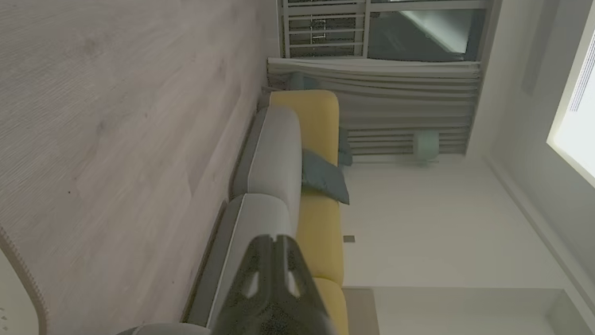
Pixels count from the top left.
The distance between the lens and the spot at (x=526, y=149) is 4.24 m.
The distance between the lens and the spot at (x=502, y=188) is 4.27 m.
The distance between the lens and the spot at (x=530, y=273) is 3.14 m.
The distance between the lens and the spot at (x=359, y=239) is 3.36 m.
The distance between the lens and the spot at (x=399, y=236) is 3.45 m.
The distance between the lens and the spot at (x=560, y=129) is 3.69 m.
